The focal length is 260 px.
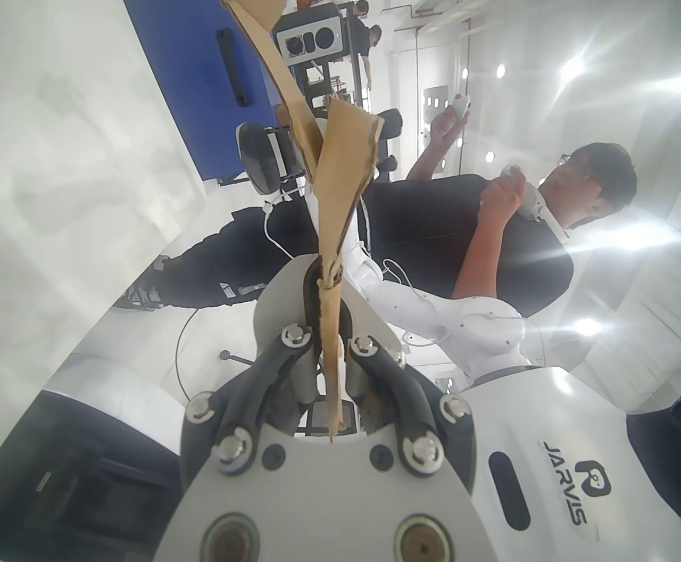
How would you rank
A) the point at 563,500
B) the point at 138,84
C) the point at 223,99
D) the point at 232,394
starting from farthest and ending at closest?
the point at 223,99
the point at 138,84
the point at 563,500
the point at 232,394

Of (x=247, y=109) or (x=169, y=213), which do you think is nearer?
(x=169, y=213)

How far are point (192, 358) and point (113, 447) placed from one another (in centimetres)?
79.7

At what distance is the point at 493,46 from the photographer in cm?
456.0

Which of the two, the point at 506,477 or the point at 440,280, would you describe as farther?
the point at 440,280

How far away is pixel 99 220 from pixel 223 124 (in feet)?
1.291

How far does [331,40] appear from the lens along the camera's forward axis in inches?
9.20

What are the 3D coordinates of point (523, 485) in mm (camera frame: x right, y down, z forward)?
(193, 204, 235)

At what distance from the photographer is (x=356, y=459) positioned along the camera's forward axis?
58 mm

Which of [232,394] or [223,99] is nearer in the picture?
[232,394]

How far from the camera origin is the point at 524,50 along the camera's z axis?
4.019 meters

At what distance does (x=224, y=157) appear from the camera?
0.613m

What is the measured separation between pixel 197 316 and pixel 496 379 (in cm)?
153.1

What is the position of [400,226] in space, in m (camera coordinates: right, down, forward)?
(0.183, -0.142, 0.662)

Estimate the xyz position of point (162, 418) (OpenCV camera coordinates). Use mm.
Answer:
(-486, 397, 709)

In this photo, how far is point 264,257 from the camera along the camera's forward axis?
2.538 ft

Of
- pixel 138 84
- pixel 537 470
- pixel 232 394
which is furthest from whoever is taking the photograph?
pixel 138 84

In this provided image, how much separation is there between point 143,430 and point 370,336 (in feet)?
2.724

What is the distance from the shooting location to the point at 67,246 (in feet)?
0.847

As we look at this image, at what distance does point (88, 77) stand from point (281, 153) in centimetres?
30.5

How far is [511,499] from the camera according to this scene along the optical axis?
0.235 meters

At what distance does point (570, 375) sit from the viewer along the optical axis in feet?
1.130
